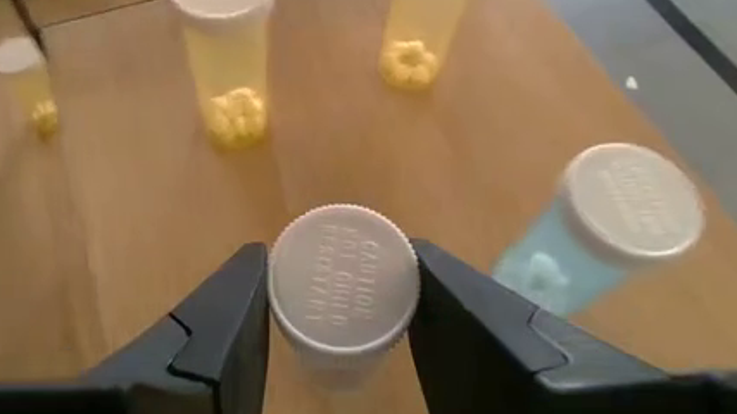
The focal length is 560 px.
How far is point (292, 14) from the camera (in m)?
0.218
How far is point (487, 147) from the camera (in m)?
0.187
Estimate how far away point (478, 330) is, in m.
0.071
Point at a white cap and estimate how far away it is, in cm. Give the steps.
Location: (342, 280)
Endpoints: (343, 204), (343, 361)
Apparent size = 361 − 204 = 157 px
Physical size ≈ 2.5 cm
Depth = focal length × physical size ÷ apparent size = 560 × 2.5 ÷ 157 = 8.9 cm
